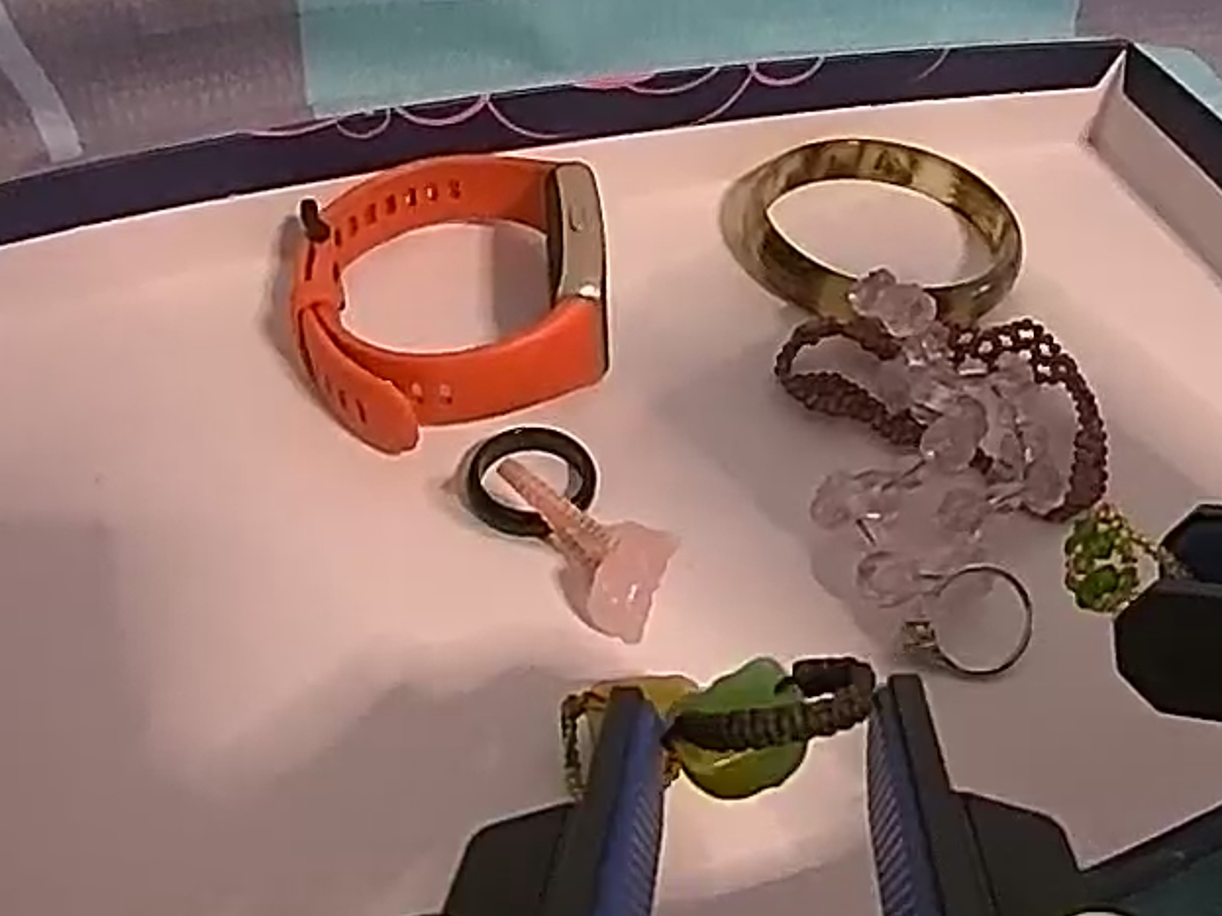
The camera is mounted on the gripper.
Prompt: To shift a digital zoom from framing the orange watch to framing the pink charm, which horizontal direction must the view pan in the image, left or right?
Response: Right.

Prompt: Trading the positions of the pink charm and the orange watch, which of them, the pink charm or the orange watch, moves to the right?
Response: The orange watch.

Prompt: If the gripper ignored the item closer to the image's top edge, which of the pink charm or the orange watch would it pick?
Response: The pink charm.

